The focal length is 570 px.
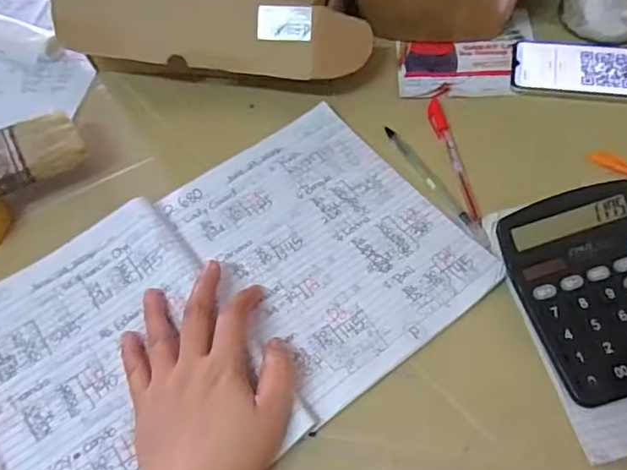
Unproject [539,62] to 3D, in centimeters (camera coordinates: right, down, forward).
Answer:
(22.6, -17.1, 55.0)

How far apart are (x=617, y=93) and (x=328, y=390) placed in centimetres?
39.2

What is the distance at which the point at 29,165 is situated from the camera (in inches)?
20.04

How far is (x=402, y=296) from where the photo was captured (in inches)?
17.30

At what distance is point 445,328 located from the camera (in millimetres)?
423

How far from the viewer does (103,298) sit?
0.47 m

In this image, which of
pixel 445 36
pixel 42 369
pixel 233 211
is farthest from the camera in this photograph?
pixel 445 36

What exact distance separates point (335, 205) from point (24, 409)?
0.28 m

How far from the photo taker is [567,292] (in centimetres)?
40.0

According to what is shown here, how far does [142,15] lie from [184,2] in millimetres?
41

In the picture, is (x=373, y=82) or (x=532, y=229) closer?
(x=532, y=229)

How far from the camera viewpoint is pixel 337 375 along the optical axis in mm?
410

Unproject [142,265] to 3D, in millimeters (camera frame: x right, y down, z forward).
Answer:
(-137, 24, 473)

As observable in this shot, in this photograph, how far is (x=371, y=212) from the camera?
489 millimetres

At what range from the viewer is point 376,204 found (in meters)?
0.49

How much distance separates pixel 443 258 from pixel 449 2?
25.7cm

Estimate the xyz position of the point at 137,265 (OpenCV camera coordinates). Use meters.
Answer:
(-0.141, 0.024, 0.475)

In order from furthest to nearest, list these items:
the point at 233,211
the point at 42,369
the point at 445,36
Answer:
the point at 445,36 → the point at 233,211 → the point at 42,369

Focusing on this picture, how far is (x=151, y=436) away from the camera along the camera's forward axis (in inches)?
14.94

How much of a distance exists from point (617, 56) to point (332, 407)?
438 millimetres

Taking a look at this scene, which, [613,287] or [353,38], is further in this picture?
[353,38]

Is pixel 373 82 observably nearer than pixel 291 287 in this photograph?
No

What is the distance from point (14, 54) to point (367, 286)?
1.592 feet
